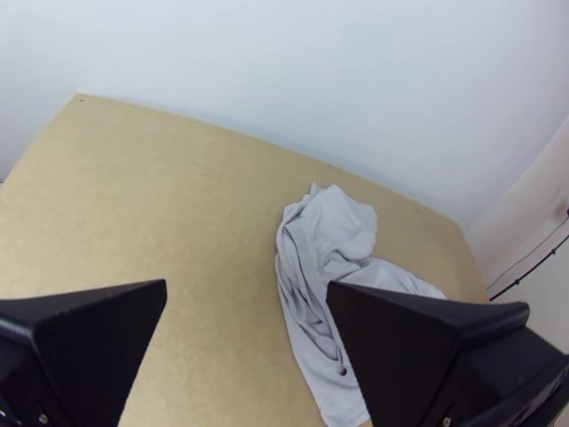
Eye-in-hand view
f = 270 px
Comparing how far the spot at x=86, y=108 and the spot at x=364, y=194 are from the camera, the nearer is the spot at x=86, y=108.
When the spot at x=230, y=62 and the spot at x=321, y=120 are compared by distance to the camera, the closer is the spot at x=230, y=62.
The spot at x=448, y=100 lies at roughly 0.554 m from the camera.
